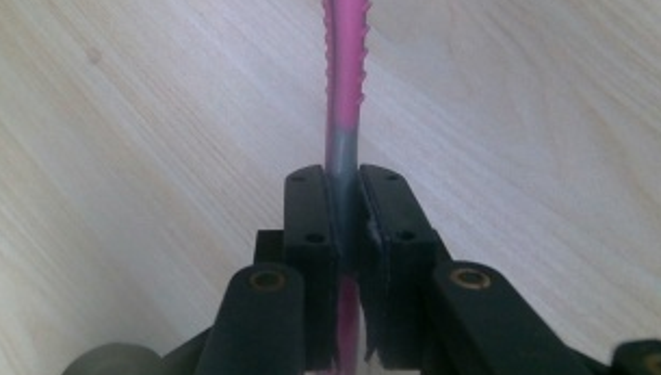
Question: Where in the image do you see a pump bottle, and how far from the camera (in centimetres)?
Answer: I can't answer that: there isn't a pump bottle in the photo.

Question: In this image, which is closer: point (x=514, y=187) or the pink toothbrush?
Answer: Checking point (x=514, y=187) against the pink toothbrush, the one with less depth is the pink toothbrush.

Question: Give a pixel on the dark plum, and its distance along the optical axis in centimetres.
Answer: I can't find the dark plum in this picture.

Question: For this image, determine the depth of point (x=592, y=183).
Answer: The range from the camera to point (x=592, y=183) is 16.1 centimetres.

